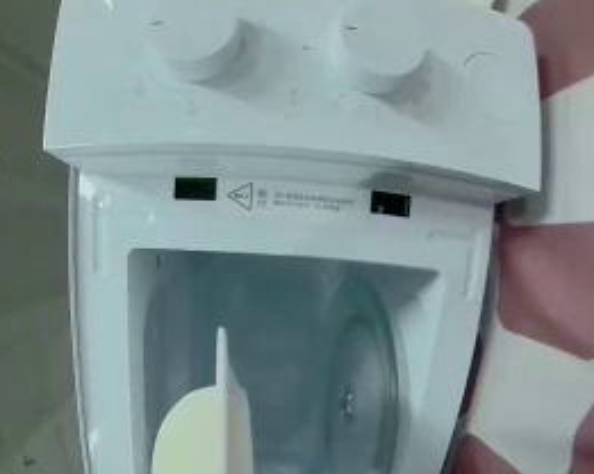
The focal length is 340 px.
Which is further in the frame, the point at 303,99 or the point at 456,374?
the point at 456,374

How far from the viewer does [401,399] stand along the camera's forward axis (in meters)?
0.21

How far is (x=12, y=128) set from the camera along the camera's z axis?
2.82 m

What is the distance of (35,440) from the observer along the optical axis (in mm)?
2676

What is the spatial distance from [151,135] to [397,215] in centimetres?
12.9

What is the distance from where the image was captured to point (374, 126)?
0.535ft

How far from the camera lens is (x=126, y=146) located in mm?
148

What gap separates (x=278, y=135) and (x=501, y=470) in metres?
0.22

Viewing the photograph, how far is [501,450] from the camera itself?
16.8 centimetres

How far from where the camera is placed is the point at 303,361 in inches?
17.23

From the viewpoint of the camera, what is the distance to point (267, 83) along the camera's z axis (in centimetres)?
15.5

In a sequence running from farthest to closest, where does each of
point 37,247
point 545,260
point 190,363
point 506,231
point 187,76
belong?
point 37,247 > point 190,363 > point 506,231 > point 545,260 > point 187,76

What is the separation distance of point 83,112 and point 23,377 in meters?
4.11

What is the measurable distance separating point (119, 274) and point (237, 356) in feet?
0.95

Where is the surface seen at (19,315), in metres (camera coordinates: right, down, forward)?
(-2.917, 0.669, 2.853)

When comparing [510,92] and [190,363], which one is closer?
[510,92]

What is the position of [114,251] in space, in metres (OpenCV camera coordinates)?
(-0.098, 0.004, 0.172)

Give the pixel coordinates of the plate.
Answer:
(219, 422)
